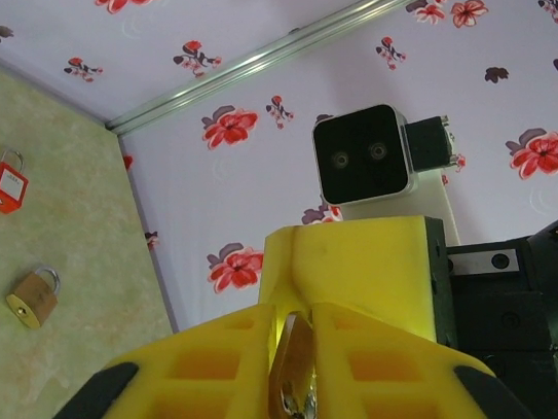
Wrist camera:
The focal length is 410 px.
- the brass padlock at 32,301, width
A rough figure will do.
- 45 millimetres
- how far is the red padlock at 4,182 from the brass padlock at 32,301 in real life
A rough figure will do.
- 136 millimetres
